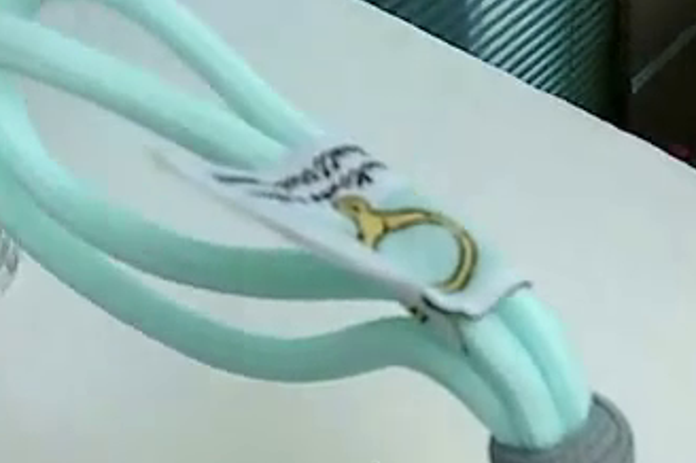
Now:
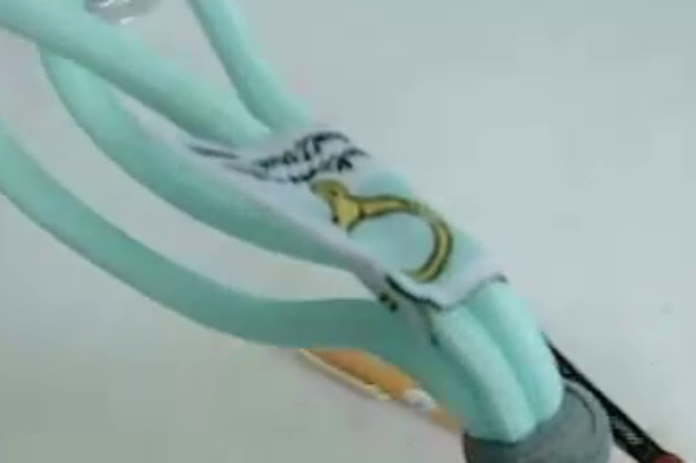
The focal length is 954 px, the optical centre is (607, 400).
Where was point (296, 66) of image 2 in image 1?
[68, 339]
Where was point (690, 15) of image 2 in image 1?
[426, 167]
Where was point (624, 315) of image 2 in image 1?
out of view
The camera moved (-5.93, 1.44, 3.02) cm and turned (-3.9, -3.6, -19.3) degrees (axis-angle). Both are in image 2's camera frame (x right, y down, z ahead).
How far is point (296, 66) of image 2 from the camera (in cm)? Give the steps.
Same point in image 1: (68, 339)
Lens distortion: small
With the camera's turn undone = (68, 339) rotated by (3.9, 3.6, 19.3) degrees = (197, 115)
Shift in x = 197 - 296 = -99 px
Pixels from centre = 197 - 607 = -410 px
Depth = (focal length × move right - pixels from centre × move ahead) / shift = (954 × (-5.93) - (-410) × 3.02) / (-99) = (-5657.22 - (-1238.2)) / (-99) = -4419.02 / (-99) = 44.6 cm
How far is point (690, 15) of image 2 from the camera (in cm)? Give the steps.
Same point in image 1: (426, 167)
Lens distortion: small
With the camera's turn undone = (426, 167) rotated by (3.9, 3.6, 19.3) degrees = (582, 62)
Shift in x = 582 - 690 = -108 px
Pixels from centre = 582 - 607 = -25 px
Depth = (focal length × move right - pixels from centre × move ahead) / shift = (954 × (-5.93) - (-25) × 3.02) / (-108) = (-5657.22 - (-75.5)) / (-108) = -5581.72 / (-108) = 51.7 cm
